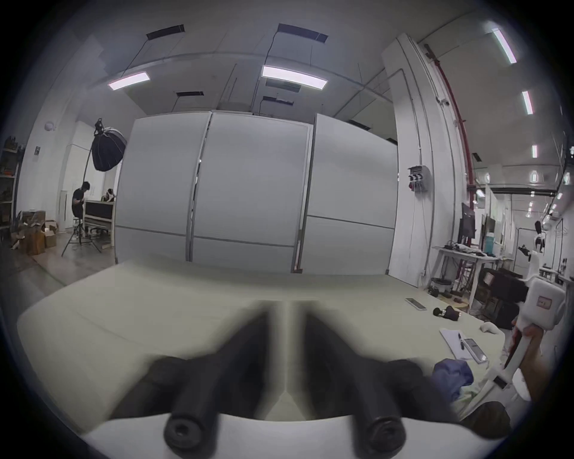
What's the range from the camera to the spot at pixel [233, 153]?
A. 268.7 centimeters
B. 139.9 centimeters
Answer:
B
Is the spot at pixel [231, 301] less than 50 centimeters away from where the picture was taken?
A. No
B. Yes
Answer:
A
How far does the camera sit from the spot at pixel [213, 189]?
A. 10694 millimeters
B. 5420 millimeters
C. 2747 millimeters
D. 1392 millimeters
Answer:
D
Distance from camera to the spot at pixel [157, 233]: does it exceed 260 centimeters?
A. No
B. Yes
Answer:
A
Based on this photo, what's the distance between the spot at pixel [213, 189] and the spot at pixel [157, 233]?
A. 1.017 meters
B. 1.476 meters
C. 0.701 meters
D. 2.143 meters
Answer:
C
